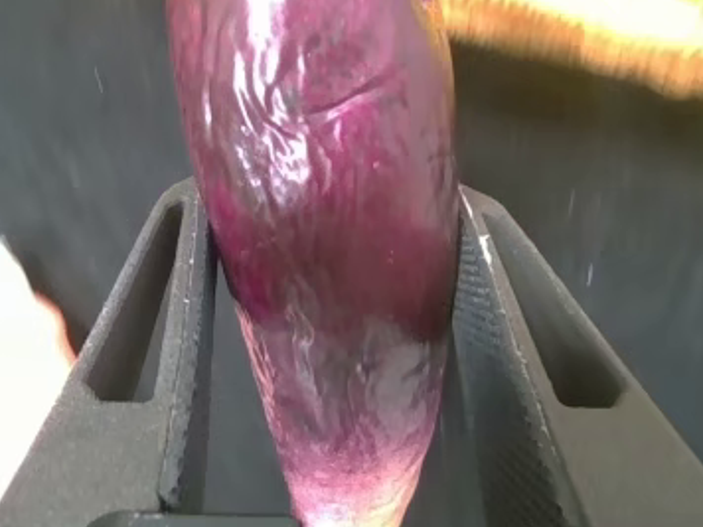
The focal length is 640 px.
Guess how far the point at (636, 60) is from the lens. Give it in m. Digits only. 0.215
Taking 0.2 m as the threshold, is the point at (279, 235) beyond it from the camera? (yes/no) no
Distance from camera to the point at (644, 216) minus distance to the point at (143, 409): what is it? Give it in m. Digits only. 0.159
Compute the depth of the point at (384, 340) in camera coordinates. Give it in m. Digits only. 0.110
Does the point at (623, 200) appear deeper in the image than the point at (378, 176)? (yes/no) yes
Could you work out the distance between the point at (384, 340) and the point at (143, 409)? Give it in m. Digits only. 0.046
how far is it the point at (279, 235) to the point at (623, 200)
Give it in m. Digits only. 0.173
